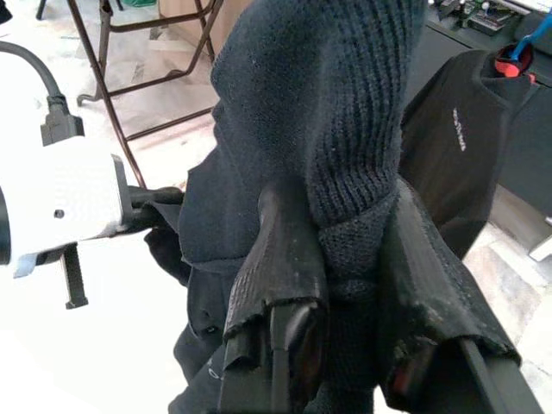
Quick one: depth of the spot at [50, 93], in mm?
approx. 195 mm
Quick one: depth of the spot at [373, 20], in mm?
approx. 56 mm
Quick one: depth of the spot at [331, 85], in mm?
approx. 62 mm
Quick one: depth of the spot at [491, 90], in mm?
approx. 462 mm
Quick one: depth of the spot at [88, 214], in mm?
approx. 162 mm
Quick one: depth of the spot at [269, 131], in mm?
approx. 100 mm
